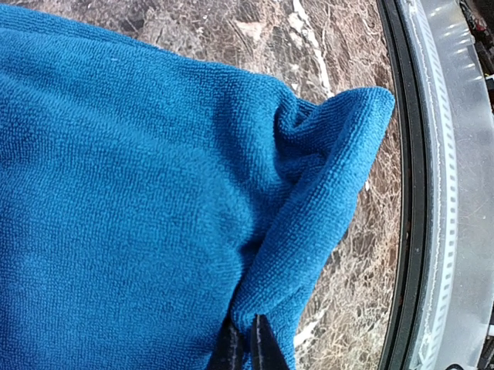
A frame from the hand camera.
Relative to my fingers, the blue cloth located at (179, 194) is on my left.
